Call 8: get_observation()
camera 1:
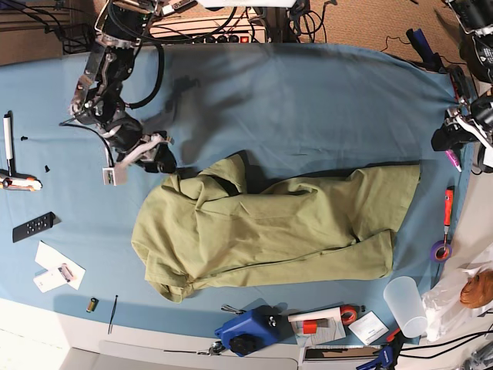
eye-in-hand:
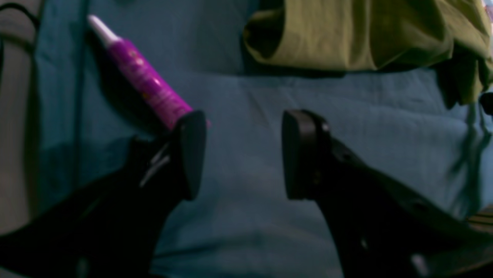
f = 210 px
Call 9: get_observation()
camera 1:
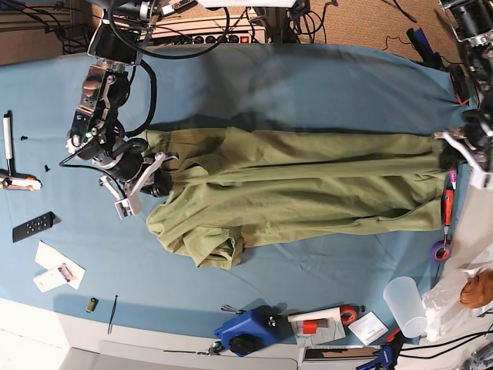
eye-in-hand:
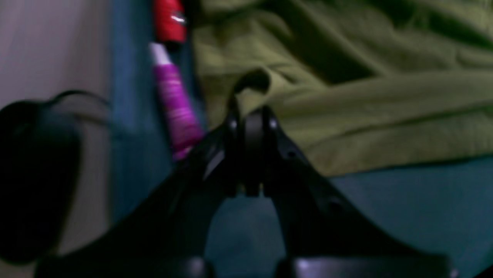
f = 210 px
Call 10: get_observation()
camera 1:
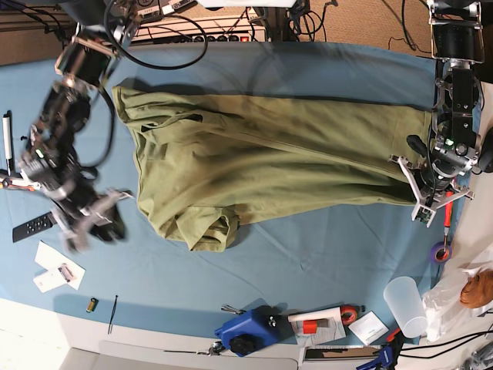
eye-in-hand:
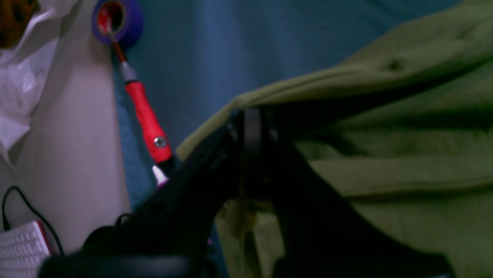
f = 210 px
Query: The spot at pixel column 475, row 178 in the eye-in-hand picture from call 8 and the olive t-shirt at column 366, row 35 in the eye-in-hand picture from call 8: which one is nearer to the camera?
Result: Going with the olive t-shirt at column 366, row 35 in the eye-in-hand picture from call 8.
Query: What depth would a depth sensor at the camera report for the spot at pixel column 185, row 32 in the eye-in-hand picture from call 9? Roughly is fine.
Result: It's about 0.17 meters away.
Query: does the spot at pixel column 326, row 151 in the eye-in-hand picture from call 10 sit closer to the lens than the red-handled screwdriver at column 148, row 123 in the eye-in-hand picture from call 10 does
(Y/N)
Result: Y
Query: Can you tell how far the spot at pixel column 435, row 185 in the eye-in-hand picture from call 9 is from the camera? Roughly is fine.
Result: 0.19 meters.
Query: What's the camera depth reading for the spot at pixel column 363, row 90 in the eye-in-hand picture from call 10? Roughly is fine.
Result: 0.12 meters from the camera.
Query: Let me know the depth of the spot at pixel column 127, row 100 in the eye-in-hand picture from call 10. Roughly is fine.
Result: About 0.21 meters from the camera.
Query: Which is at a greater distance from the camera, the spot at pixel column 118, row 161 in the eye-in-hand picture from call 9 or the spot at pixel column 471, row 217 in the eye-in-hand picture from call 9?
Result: The spot at pixel column 471, row 217 in the eye-in-hand picture from call 9 is the farther one.
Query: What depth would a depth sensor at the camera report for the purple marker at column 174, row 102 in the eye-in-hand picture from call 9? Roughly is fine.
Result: Roughly 0.15 meters.
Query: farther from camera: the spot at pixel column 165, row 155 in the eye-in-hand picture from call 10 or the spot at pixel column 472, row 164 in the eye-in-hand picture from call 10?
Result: the spot at pixel column 165, row 155 in the eye-in-hand picture from call 10
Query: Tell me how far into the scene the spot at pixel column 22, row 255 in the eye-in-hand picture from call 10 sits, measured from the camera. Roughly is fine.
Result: 0.25 meters from the camera.
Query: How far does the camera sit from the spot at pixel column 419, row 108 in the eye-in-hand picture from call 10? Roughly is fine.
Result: 0.12 meters.
